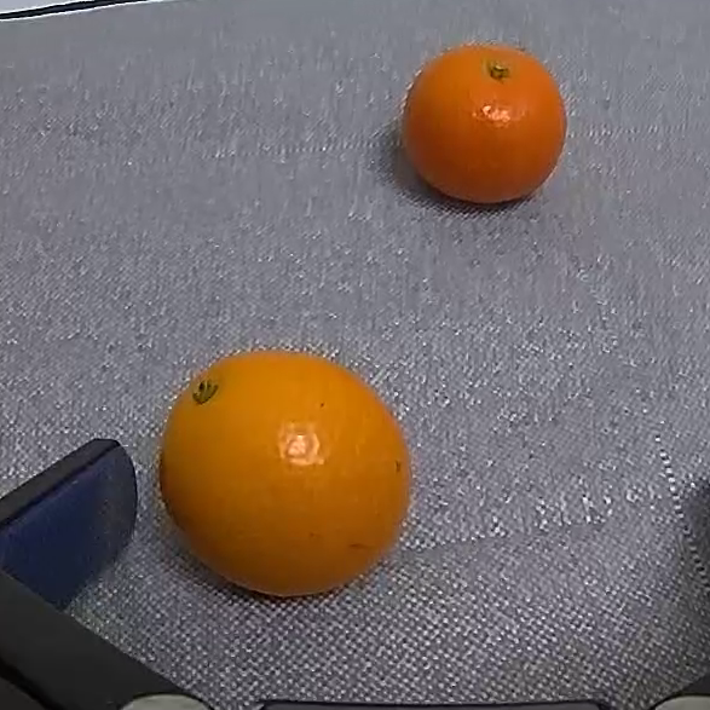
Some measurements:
Point to a grey woven counter. <19, 208>
need width of the big glossy orange at <282, 471> Best guess: 37 mm.
